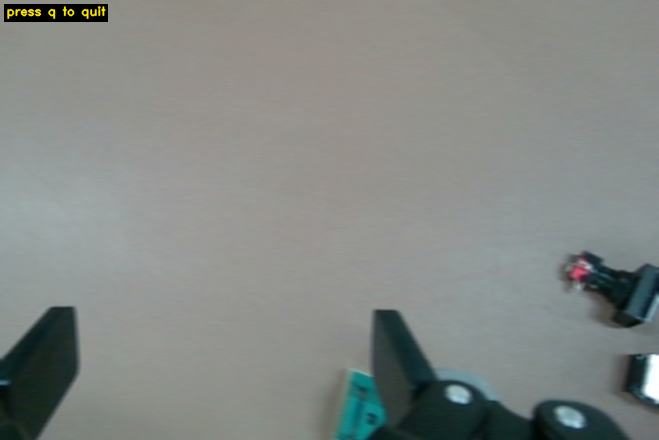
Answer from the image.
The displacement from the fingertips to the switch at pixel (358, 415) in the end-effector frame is 9.1 centimeters to the right, 16.7 centimeters down and 21.3 centimeters forward.
